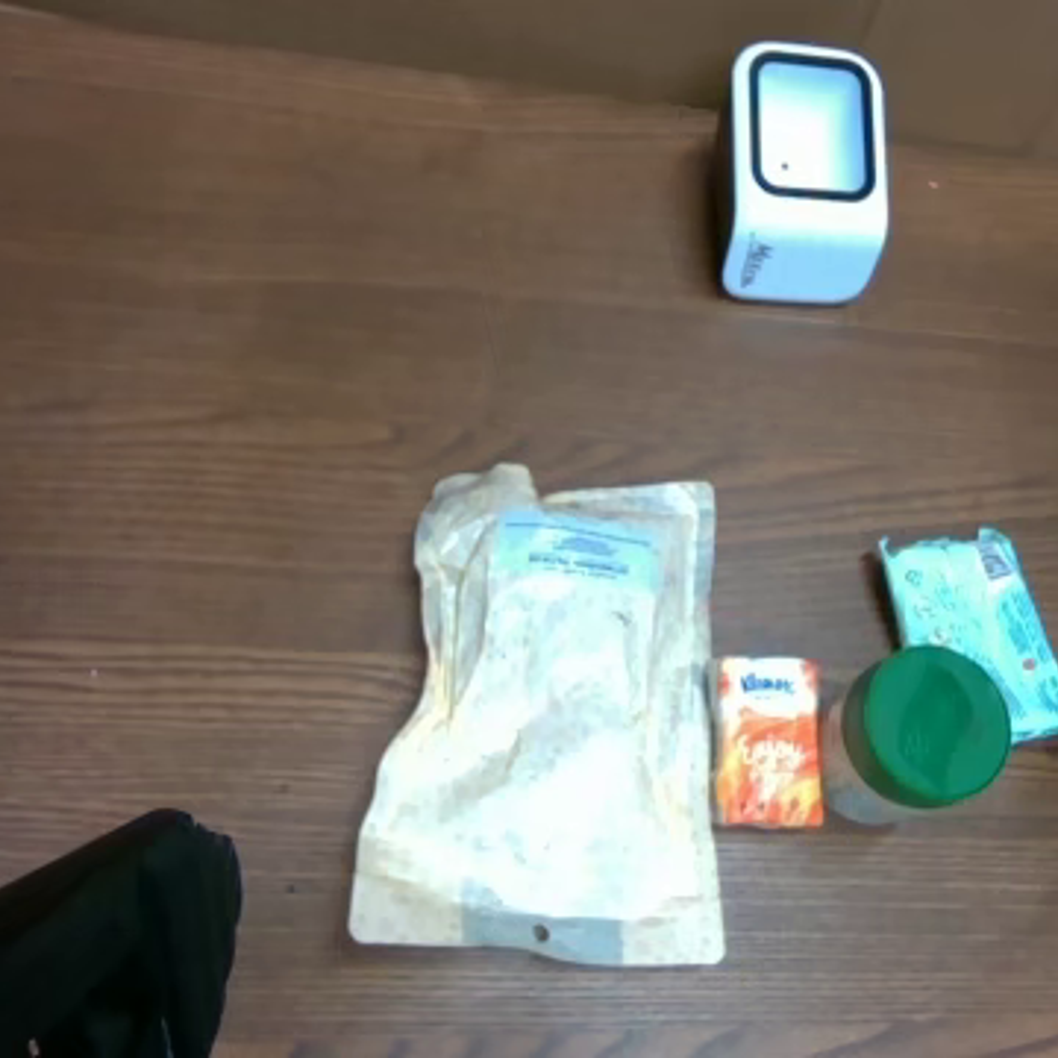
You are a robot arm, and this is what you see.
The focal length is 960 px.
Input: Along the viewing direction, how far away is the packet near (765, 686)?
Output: 441 millimeters.
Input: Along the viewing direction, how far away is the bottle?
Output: 392 millimeters.
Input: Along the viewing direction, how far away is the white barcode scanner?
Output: 528 millimeters.
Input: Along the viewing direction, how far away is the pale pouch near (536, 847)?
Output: 403 millimeters.
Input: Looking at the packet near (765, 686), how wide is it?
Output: Best guess: 47 millimeters.
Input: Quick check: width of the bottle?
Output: Maybe 78 millimeters.
